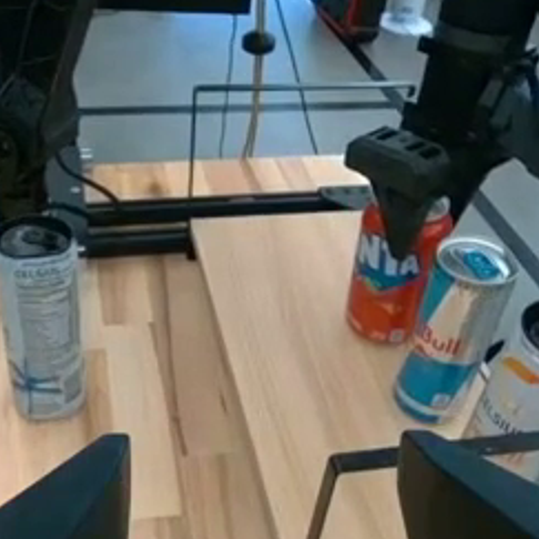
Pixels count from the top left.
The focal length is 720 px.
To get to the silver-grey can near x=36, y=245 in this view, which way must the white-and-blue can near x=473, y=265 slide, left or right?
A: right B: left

B

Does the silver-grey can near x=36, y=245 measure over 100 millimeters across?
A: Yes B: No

B

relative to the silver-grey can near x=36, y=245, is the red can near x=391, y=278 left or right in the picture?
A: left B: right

B

